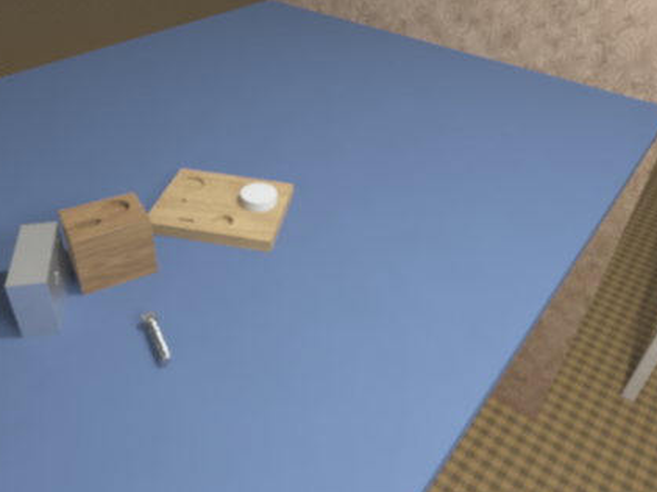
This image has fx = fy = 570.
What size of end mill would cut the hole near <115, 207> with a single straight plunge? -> 29 millimetres
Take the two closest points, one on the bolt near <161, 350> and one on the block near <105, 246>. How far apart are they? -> 69 millimetres
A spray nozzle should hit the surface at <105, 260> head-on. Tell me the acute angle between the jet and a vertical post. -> 90 degrees
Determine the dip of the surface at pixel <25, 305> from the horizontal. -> 90 degrees
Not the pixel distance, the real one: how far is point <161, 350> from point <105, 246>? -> 128 millimetres
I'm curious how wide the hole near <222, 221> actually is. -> 25 millimetres
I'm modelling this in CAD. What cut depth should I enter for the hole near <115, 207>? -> 8 millimetres
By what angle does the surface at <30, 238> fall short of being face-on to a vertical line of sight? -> 0 degrees
